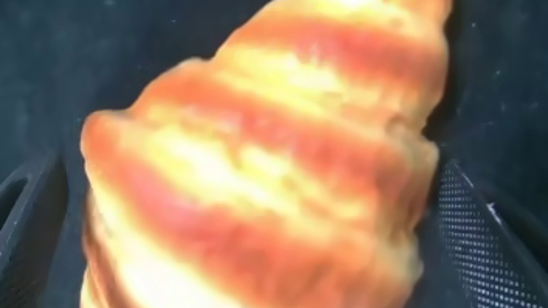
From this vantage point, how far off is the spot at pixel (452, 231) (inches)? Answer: Roughly 4.8 inches.
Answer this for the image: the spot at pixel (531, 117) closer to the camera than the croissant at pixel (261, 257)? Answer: No.
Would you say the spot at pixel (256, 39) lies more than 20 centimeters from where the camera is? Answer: No.
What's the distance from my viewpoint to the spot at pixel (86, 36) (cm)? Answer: Roughly 13.3 centimeters.
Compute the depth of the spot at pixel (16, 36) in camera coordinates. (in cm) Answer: Roughly 13.4 centimeters.
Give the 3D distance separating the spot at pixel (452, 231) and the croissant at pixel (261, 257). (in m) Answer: Roughly 0.053 meters.
